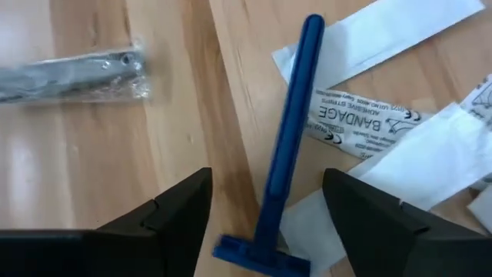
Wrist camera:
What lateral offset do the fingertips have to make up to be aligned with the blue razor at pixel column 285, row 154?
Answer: About 0.005 m to the right.
